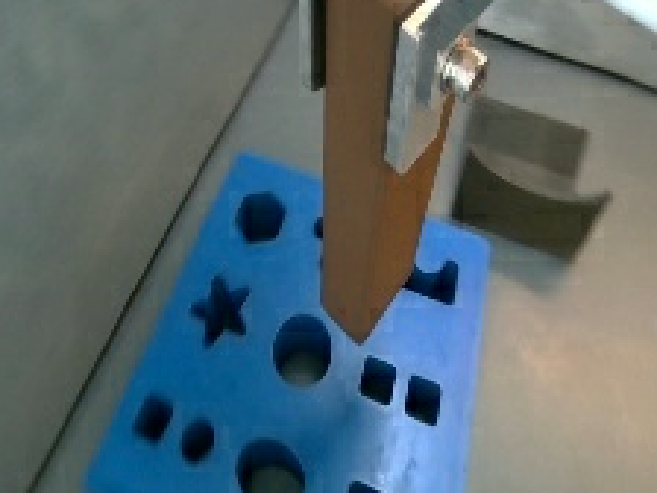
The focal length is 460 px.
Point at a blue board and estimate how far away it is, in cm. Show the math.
Location: (241, 377)
Edges: (157, 333), (467, 442)
Apparent size = sqrt((467 - 157)**2 + (442 - 333)**2) = 329 px
Physical size ~ 22.3 cm
Distance = focal length * physical size / apparent size = 460 * 22.3 / 329 = 31.2 cm
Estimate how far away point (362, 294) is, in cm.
20.5
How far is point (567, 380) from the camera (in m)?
0.38
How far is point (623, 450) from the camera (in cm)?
35.1
